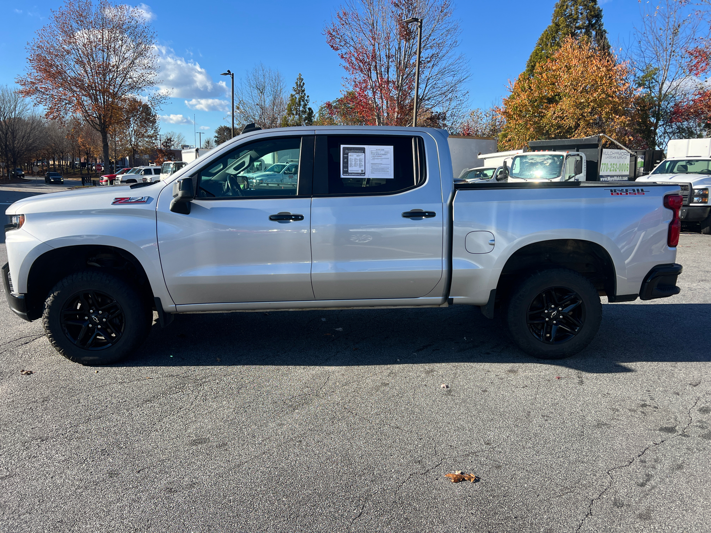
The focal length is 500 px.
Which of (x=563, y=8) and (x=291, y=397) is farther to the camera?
(x=563, y=8)

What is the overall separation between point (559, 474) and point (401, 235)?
211 cm

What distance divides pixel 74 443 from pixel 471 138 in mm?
27113

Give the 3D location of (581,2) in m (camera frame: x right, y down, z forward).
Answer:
(16.67, -19.45, 37.09)

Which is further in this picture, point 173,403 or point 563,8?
point 563,8

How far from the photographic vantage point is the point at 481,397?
3746mm

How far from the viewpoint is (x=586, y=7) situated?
37125 millimetres

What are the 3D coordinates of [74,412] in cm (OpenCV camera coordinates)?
(-197, 102, 353)

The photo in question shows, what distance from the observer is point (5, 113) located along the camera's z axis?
172 ft

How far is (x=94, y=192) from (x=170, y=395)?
190cm

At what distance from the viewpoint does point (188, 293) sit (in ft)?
13.9

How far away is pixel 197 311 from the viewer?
4336 millimetres

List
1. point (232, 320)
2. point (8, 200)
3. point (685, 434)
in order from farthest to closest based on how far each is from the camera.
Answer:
point (8, 200) > point (232, 320) > point (685, 434)

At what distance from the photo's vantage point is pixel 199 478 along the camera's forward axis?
278cm

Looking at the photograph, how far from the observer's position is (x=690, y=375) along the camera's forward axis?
164 inches

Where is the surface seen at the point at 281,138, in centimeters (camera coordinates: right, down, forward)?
(-63, -109, 429)

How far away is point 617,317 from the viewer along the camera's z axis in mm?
5840

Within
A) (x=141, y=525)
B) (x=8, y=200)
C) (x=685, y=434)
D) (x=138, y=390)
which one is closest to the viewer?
(x=141, y=525)

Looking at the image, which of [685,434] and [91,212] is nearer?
[685,434]

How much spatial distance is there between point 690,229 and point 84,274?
49.2 ft

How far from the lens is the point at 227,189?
422 centimetres

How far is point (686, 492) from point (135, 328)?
3999mm

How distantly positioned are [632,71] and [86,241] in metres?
29.6
